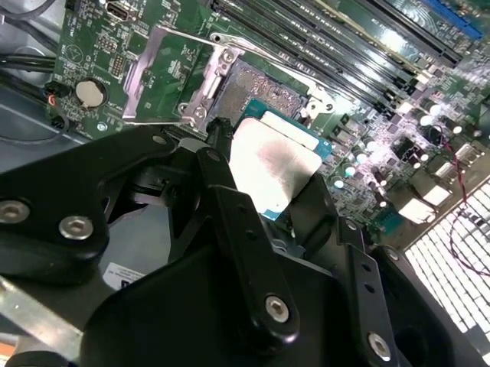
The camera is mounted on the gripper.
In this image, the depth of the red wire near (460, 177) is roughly 9 in.
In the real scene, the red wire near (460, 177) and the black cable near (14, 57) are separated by 14 in, point to point.
